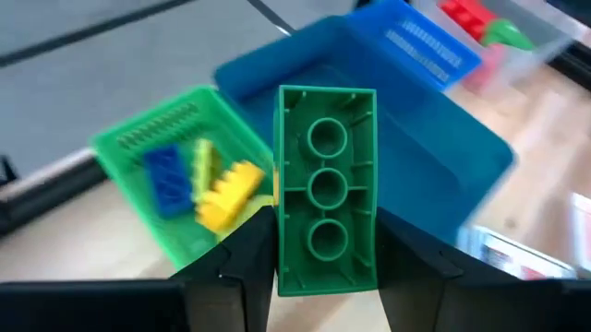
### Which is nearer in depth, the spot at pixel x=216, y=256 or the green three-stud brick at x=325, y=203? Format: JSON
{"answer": "spot at pixel x=216, y=256"}

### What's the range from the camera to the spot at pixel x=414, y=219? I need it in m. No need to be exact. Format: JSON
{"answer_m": 0.31}

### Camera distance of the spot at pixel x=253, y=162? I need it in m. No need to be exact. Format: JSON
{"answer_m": 0.29}

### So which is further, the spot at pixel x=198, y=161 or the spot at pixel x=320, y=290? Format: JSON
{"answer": "spot at pixel x=198, y=161"}

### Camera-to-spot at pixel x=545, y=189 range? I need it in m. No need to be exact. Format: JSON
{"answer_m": 0.36}

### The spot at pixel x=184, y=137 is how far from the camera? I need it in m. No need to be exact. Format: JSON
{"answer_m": 0.30}

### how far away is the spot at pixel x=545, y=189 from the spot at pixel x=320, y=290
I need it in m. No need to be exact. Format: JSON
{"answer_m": 0.40}

